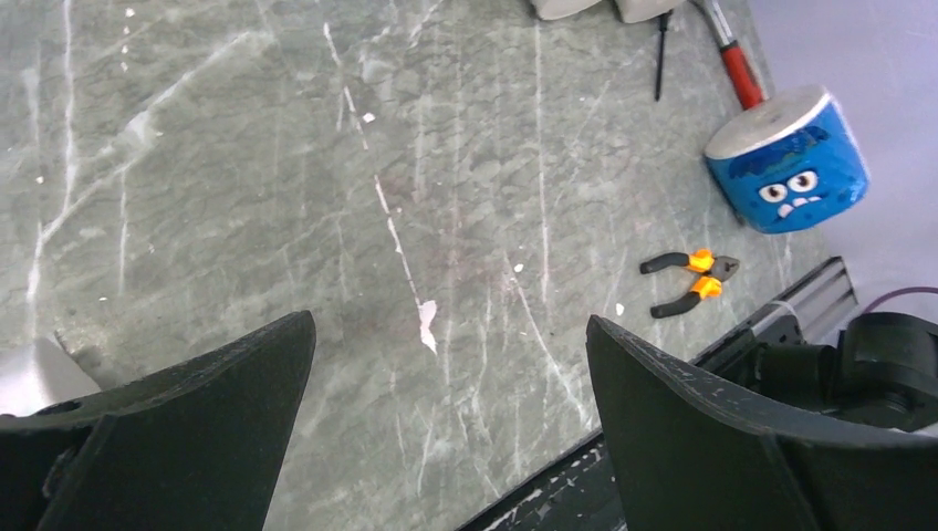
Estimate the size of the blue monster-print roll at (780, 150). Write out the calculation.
Real span ≈ 13.0 cm
Opposite edges: (758, 106), (817, 224)
Apparent span = √((817 − 758)² + (224 − 106)²) = 132 px
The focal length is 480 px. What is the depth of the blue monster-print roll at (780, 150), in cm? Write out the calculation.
Distance from the camera = focal length × real span / apparent span = 480 × 13.0 / 132 = 47.3 cm
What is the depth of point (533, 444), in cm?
32.5
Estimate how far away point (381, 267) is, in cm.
28.7
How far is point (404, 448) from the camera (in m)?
0.276
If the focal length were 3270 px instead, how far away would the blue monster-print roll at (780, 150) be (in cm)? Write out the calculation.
Distance from the camera = focal length × real span / apparent span = 3270 × 13.0 / 132 = 322.0 cm
